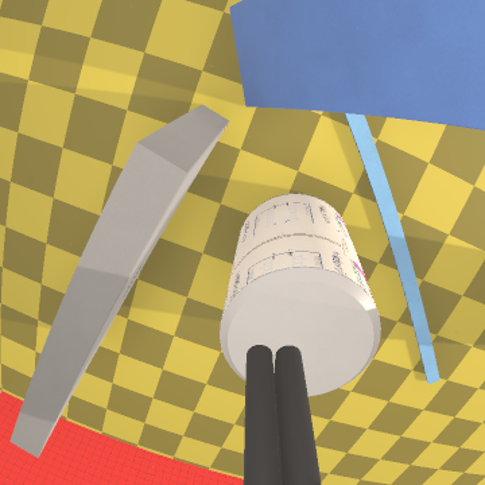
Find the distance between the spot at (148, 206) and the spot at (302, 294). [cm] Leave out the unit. 7.3
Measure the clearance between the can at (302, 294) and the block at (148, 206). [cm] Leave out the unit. 4.2
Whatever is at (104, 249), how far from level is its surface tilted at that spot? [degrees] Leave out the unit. 0
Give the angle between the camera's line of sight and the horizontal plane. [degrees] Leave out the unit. 66
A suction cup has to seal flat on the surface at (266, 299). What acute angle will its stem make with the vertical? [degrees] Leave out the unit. 0
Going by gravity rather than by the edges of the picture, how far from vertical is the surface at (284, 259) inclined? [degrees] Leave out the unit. 0
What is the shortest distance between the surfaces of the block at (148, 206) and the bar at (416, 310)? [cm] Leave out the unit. 7.0
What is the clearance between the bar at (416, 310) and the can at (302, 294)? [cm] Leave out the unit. 2.4
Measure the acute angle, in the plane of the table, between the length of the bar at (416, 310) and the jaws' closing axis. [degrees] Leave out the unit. 64
